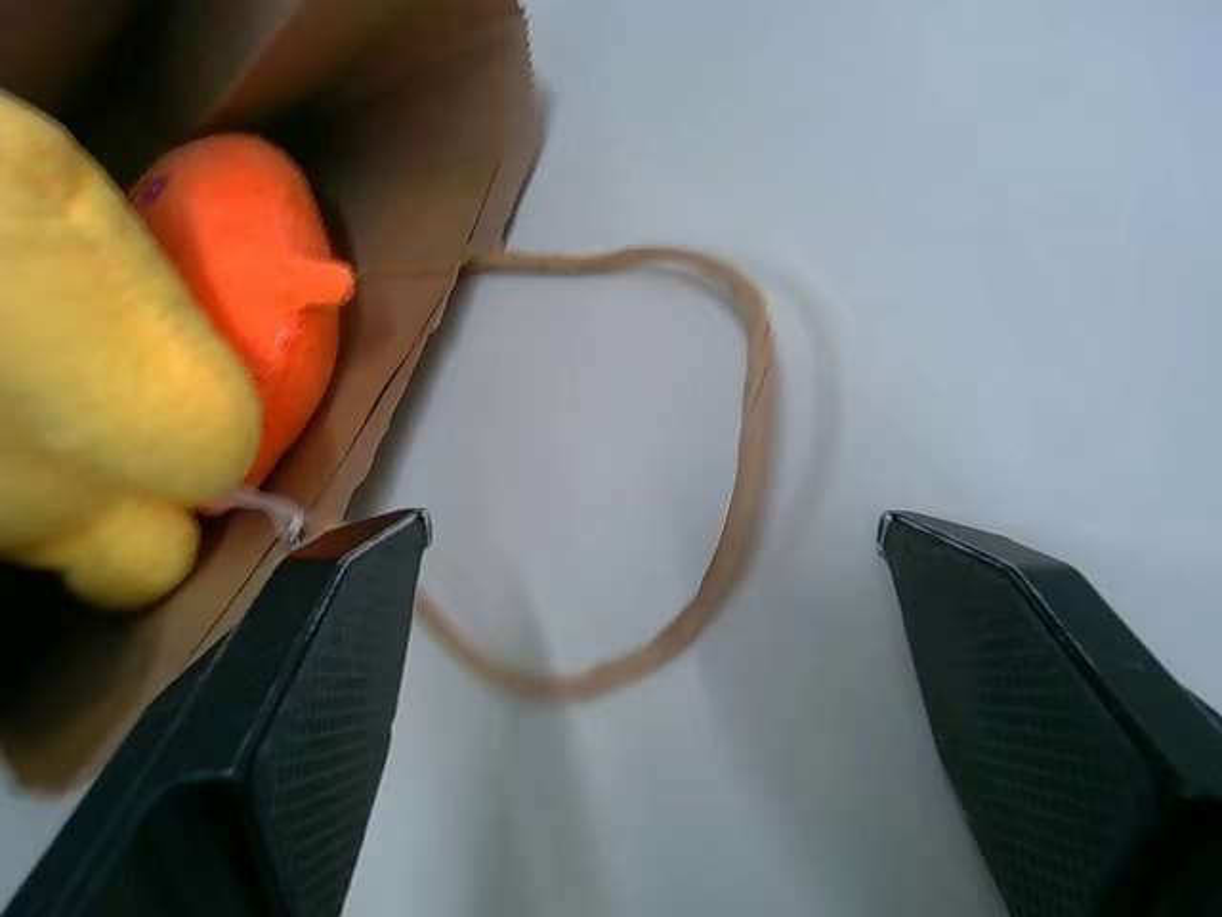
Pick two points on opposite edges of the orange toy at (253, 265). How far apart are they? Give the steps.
Actual span ≈ 6.7 cm
Edge pixels: (205, 141), (312, 417)
Span in pixels = √((312 − 205)² + (417 − 141)²) = 296 px
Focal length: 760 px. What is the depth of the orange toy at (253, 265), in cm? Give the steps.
Depth = focal length × actual span ÷ span in pixels = 760 × 6.7 ÷ 296 = 17.2 cm
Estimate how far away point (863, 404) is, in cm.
12.0
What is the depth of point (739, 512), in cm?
12.2
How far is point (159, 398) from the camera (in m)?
0.134
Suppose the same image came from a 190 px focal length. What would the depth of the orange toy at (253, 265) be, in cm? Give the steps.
Depth = focal length × actual span ÷ span in pixels = 190 × 6.7 ÷ 296 = 4.3 cm
